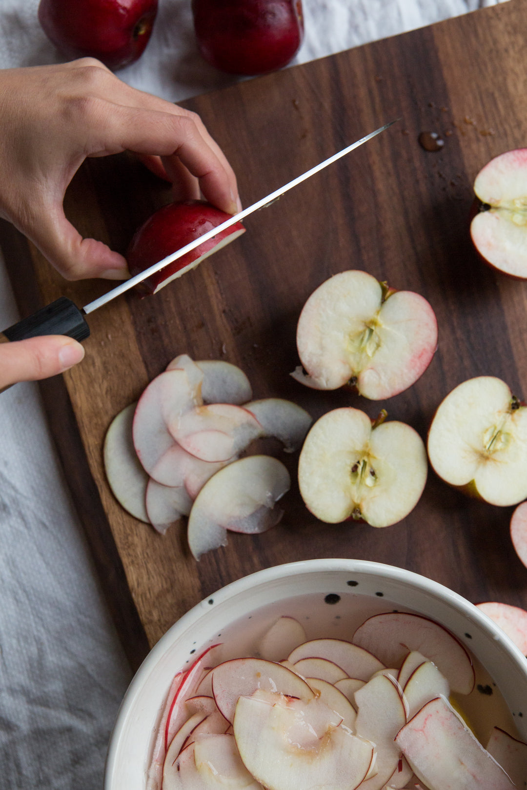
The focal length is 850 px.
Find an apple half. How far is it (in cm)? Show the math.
Position in the image: (364, 336)
Edges: (296, 335), (435, 338)
Apparent size = √((435 - 296)² + (338 - 335)²) = 139 px
True size ≈ 7.2 cm
Distance from the camera = focal length · true size / apparent size = 850 · 7.2 / 139 = 44.0 cm
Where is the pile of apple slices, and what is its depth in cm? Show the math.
Position in the image: (201, 453)
Edges: (104, 459), (300, 444)
Apparent size = √((300 - 104)² + (459 - 444)²) = 197 px
True size ≈ 10.5 cm
Distance from the camera = focal length · true size / apparent size = 850 · 10.5 / 197 = 45.3 cm
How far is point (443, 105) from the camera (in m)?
0.463
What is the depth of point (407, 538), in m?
0.450
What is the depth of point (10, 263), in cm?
47.4
